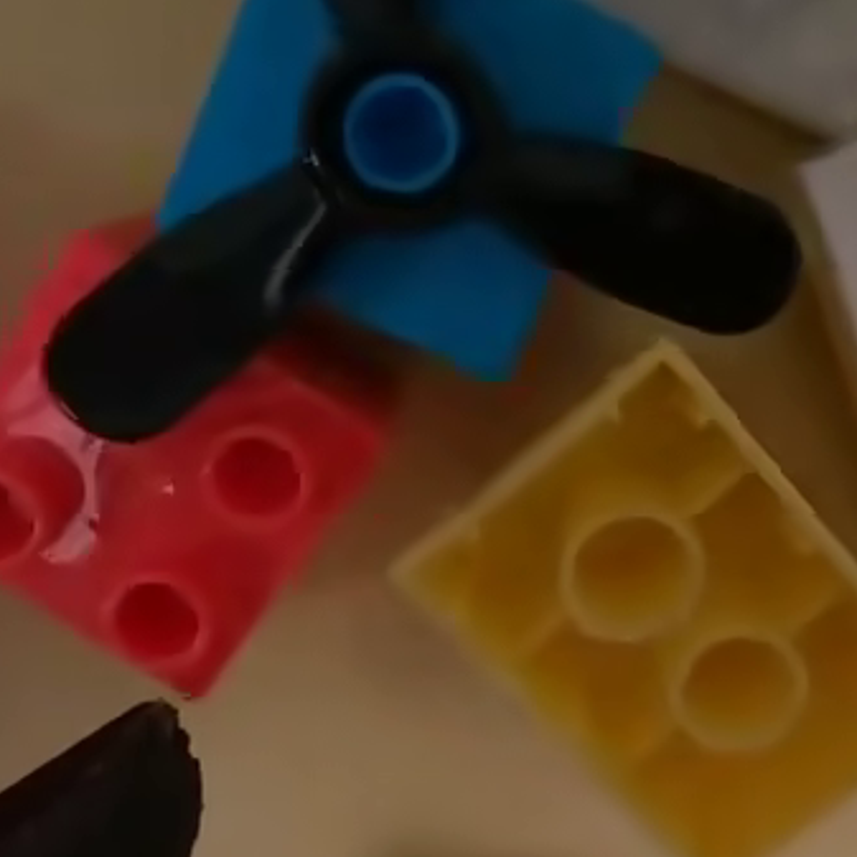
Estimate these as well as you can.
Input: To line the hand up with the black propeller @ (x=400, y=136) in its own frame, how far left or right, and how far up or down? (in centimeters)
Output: Left 1.3 centimeters, then up 5.7 centimeters
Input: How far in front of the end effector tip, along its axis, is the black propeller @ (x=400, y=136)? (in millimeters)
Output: 11 millimeters
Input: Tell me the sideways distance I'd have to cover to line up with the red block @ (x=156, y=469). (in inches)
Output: Left 1.4 inches
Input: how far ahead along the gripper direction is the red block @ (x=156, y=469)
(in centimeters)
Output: 0.7 centimeters
